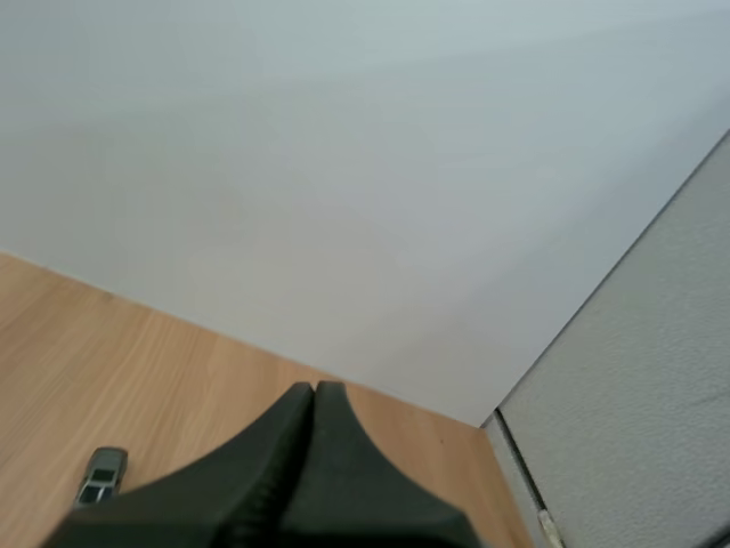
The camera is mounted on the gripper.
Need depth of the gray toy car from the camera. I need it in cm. 32.6 cm
